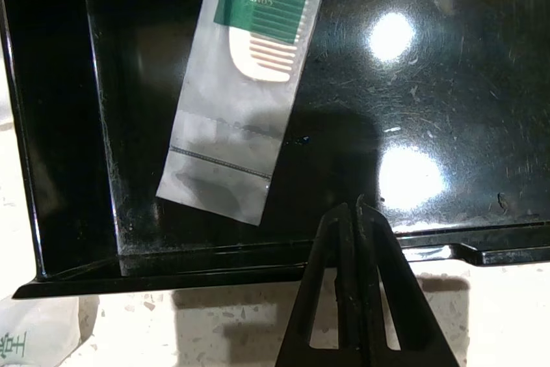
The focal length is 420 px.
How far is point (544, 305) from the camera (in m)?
0.161
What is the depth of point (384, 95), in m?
0.151
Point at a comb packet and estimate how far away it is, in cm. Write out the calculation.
Pixel: (233, 110)
Endpoints: (183, 84), (290, 113)
Apparent size = √((290 − 183)² + (113 − 84)²) = 111 px
Real size ≈ 4.0 cm
Distance = focal length × real size ÷ apparent size = 420 × 4.0 ÷ 111 = 15.1 cm
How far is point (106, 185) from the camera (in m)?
0.157
